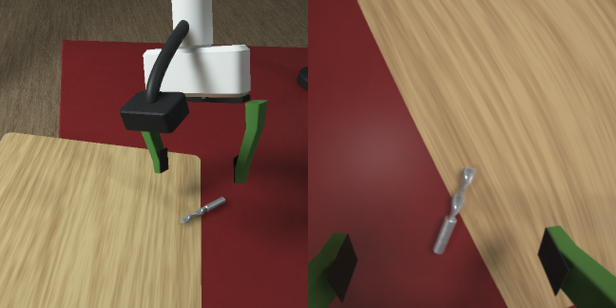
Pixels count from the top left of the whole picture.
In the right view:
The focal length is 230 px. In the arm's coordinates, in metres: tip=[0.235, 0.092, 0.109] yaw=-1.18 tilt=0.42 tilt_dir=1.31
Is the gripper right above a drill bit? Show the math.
Drill bit: pixel (454, 209)
Spot straight below the gripper: (473, 209)
Offset right in the picture ~ -0.011 m
Offset up in the picture ~ 0.001 m
Picture right, in the arm's axes = (cos(yaw), sin(yaw)) = (cos(-1.18), sin(-1.18)) = (0.381, -0.925)
Picture up, in the arm's axes = (-sin(yaw), cos(yaw)) = (0.925, 0.381)
Move = offset right * picture right + offset up * picture up = -0.011 * (0.381, -0.925) + 0.001 * (0.925, 0.381) = (-0.003, 0.011) m
New position = tip + move = (0.235, 0.092) + (-0.003, 0.011) = (0.232, 0.103) m
Distance to move = sqrt((-0.003)**2 + 0.011**2) = 0.011 m
Lined up (within 0.02 m)? 0.011 < 0.02, so yes
